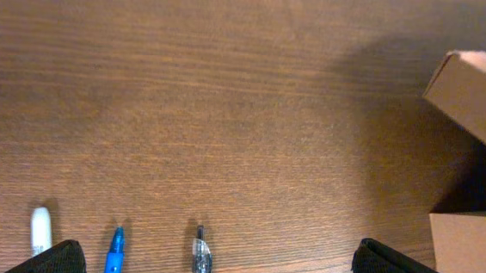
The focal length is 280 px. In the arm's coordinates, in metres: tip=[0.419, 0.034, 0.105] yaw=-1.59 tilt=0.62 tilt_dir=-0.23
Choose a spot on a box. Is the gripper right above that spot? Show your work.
Box: at (462, 89)
Spot straight below the gripper: (199, 224)
Error right in the image ≈ 0.195 m
Error up in the image ≈ 0.103 m
Image right, in the arm's axes = (cos(yaw), sin(yaw)) = (cos(-1.59), sin(-1.59)) = (-0.019, -1.000)
Image up, in the arm's axes = (-sin(yaw), cos(yaw)) = (1.000, -0.019)
Move = error right × image right + error up × image up = 0.195 × (-0.019, -1.000) + 0.103 × (1.000, -0.019) = (0.099, -0.197) m
New position = tip + move = (0.419, 0.034) + (0.099, -0.197) = (0.518, -0.163) m
Length of the move = √(0.099² + (-0.197)²) = 0.220 m
Lined up (within 0.02 m)? 0.220 ≥ 0.02, so no
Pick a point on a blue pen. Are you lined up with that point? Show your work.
Blue pen: at (114, 257)
Spot straight below the gripper: (199, 224)
Error right in the image ≈ -0.058 m
Error up in the image ≈ -0.021 m
Image right, in the arm's axes = (cos(yaw), sin(yaw)) = (cos(-1.59), sin(-1.59)) = (-0.019, -1.000)
Image up, in the arm's axes = (-sin(yaw), cos(yaw)) = (1.000, -0.019)
Move = error right × image right + error up × image up = -0.058 × (-0.019, -1.000) + (-0.021) × (1.000, -0.019) = (-0.020, 0.058) m
New position = tip + move = (0.419, 0.034) + (-0.020, 0.058) = (0.399, 0.092) m
Length of the move = √((-0.020)² + 0.058²) = 0.061 m
Lined up (within 0.02 m)? 0.061 ≥ 0.02, so no
